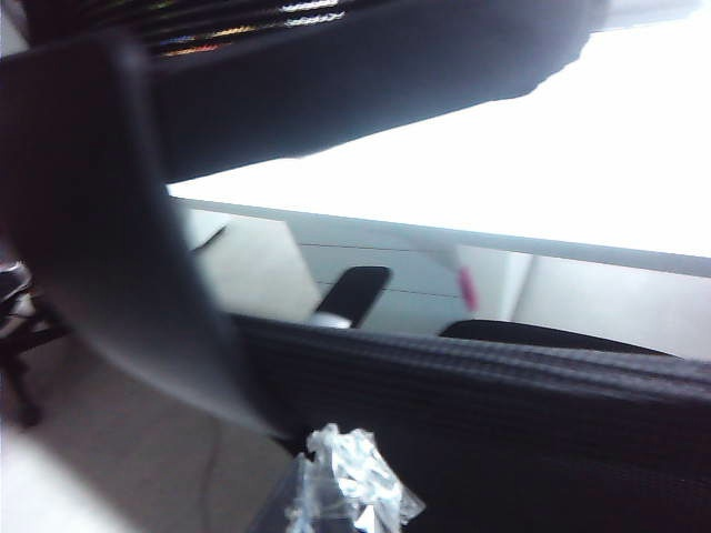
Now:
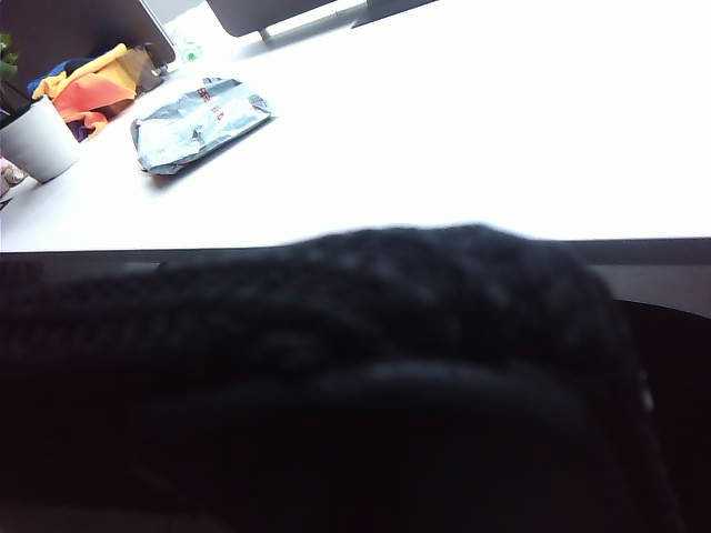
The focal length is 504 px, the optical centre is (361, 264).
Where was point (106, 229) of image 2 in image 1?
[254, 181]
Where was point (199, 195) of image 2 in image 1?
[347, 166]
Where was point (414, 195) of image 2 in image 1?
[572, 197]
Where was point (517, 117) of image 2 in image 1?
[668, 146]
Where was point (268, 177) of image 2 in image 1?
[417, 160]
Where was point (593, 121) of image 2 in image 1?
out of view
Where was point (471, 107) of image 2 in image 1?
[621, 131]
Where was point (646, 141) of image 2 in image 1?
out of view
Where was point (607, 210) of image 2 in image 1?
out of view
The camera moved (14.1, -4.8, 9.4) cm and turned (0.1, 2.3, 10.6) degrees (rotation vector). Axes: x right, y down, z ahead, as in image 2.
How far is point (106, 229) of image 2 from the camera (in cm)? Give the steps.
Match in image 1: (254, 181)
Lens distortion: small
With the camera's turn undone = (254, 181) rotated by (-0.1, -2.3, -10.6) degrees = (219, 204)
Parallax in x = 219 - 106 = 113 px
Pixels from centre = 219 - 361 = -142 px
Depth = (focal length · move right - pixels from centre · move ahead) / parallax = (504 · 14.1 - (-142) · 9.4) / 113 = (7106.4 - (-1334.8)) / 113 = 8441.2 / 113 = 74.7 cm
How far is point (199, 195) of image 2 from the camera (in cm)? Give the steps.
Match in image 1: (347, 166)
Lens distortion: small
With the camera's turn undone = (347, 166) rotated by (-0.1, -2.3, -10.6) degrees = (309, 173)
Parallax in x = 309 - 199 = 110 px
Pixels from centre = 309 - 361 = -52 px
Depth = (focal length · move right - pixels from centre · move ahead) / parallax = (504 · 14.1 - (-52) · 9.4) / 110 = (7106.4 - (-488.8)) / 110 = 7595.2 / 110 = 69.0 cm
